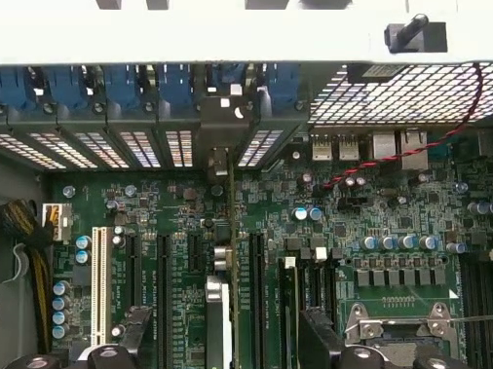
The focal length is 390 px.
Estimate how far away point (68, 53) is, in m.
0.115
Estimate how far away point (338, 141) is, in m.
0.255
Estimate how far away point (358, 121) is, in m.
0.228
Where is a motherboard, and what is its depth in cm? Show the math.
Location: (367, 249)
Edge pixels: (54, 282), (460, 277)
Span in the image = √((460 − 54)² + (282 − 277)²) = 406 px
Actual span ≈ 27.5 cm
Distance = focal length × actual span / span in the image = 390 × 27.5 / 406 = 26.4 cm
